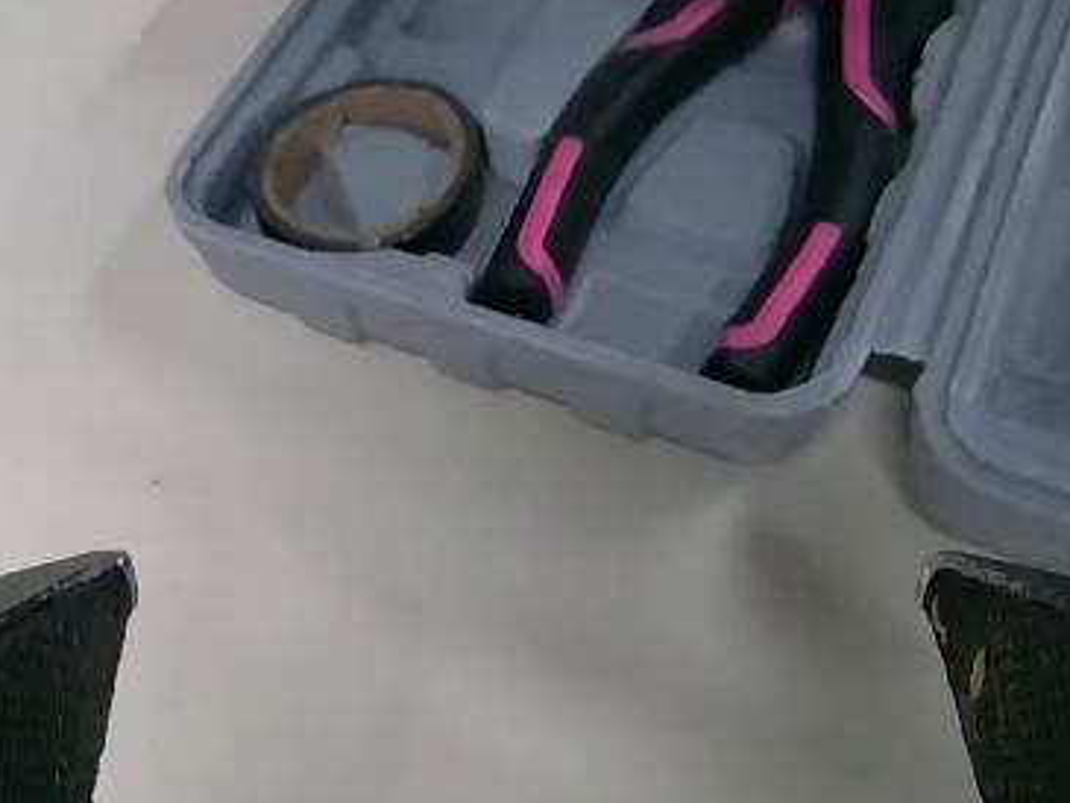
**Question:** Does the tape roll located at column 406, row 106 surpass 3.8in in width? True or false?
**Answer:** false

